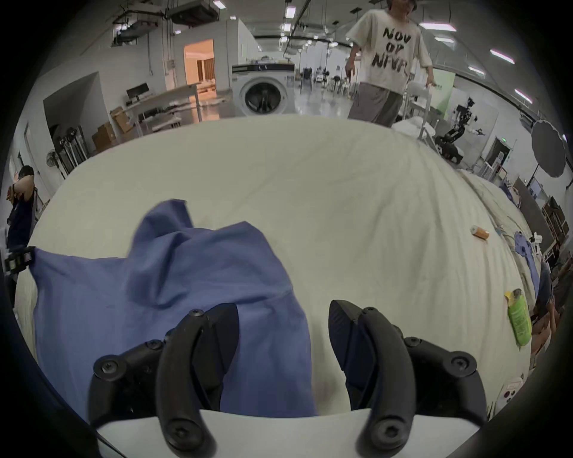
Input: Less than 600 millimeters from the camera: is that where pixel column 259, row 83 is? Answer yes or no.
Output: No.
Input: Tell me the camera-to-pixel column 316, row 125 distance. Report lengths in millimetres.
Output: That's 455 millimeters.
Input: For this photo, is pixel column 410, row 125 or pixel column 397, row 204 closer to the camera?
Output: Pixel column 397, row 204 is nearer.
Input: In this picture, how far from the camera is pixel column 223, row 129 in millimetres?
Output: About 426 millimeters.
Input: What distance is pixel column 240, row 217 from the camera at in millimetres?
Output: It's about 211 millimeters away.
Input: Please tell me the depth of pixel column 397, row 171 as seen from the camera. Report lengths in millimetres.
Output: Approximately 312 millimeters.
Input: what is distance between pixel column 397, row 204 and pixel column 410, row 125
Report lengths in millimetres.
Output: Straight line: 4252 millimeters.
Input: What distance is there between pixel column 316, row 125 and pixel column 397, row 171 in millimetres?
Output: Roughly 287 millimeters in a straight line.
